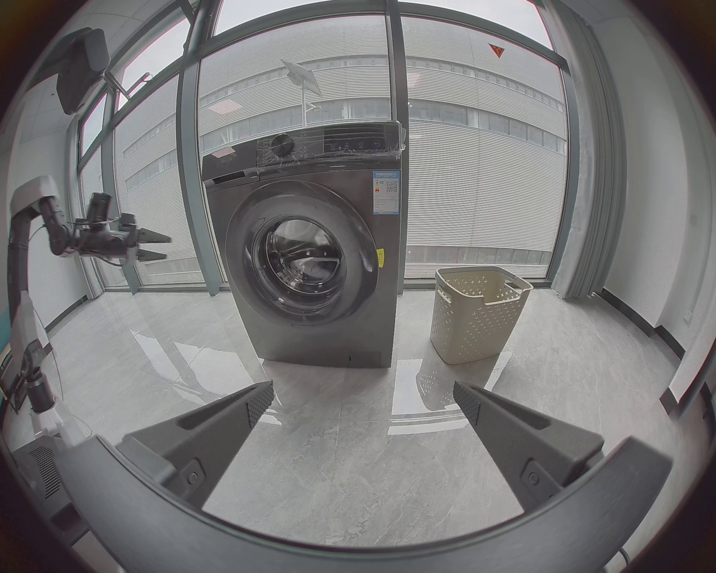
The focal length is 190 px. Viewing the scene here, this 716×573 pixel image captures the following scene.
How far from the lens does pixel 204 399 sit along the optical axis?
0.592 m

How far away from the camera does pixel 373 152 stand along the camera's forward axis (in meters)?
0.413

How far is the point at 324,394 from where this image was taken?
0.669m

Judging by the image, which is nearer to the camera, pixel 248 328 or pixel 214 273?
pixel 248 328

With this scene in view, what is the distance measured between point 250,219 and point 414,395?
819 millimetres

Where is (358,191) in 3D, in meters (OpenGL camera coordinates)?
(-0.001, 0.241, -0.467)

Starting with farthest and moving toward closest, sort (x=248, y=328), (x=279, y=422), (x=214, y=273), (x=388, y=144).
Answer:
(x=214, y=273) > (x=248, y=328) > (x=279, y=422) > (x=388, y=144)

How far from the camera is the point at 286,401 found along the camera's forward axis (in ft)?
2.081

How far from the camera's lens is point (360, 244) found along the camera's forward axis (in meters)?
0.539

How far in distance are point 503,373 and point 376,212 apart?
0.833 metres

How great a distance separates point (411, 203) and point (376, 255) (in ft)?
2.645

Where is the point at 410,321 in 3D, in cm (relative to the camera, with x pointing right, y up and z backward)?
(29.1, -19.9, -106.4)

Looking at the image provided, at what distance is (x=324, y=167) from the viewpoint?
1.443 feet

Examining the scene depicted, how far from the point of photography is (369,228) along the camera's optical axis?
0.513 meters

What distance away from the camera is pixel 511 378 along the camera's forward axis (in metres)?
0.643

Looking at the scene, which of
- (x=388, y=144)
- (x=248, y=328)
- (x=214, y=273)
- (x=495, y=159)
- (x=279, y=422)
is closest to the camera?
(x=388, y=144)

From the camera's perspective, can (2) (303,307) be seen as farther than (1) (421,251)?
No

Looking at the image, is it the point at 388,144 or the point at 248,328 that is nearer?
the point at 388,144

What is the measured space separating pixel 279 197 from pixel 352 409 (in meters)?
0.721

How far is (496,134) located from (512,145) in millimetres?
150

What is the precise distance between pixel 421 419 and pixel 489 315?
0.443 meters

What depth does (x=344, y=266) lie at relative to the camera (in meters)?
0.580

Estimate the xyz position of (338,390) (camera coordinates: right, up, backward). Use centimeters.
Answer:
(-8.0, -40.2, -68.6)
